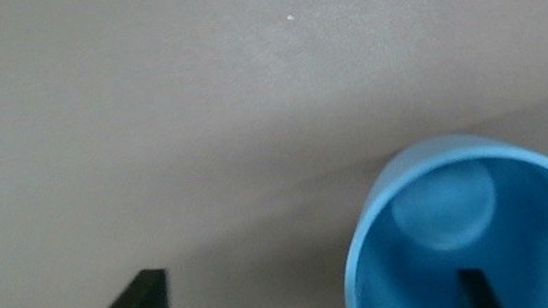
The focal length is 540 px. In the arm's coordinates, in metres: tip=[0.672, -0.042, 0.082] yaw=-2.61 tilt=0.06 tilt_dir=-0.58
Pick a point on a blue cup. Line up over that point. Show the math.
Blue cup: at (460, 201)
Where the gripper would land: (330, 205)
Error right in the picture ≈ 0.062 m
Error up in the picture ≈ 0.002 m
Picture right, in the arm's axes = (cos(yaw), sin(yaw)) = (cos(-2.61), sin(-2.61)) = (-0.862, -0.507)
Picture up, in the arm's axes = (-sin(yaw), cos(yaw)) = (0.507, -0.862)
Move = error right · picture right + error up · picture up = 0.062 · (-0.862, -0.507) + 0.002 · (0.507, -0.862) = (-0.052, -0.033) m
New position = tip + move = (0.672, -0.042) + (-0.052, -0.033) = (0.620, -0.075) m
Length of the move = √((-0.052)² + (-0.033)²) = 0.062 m
Lined up to begin with (within 0.02 m)? 0.062 ≥ 0.02, so no
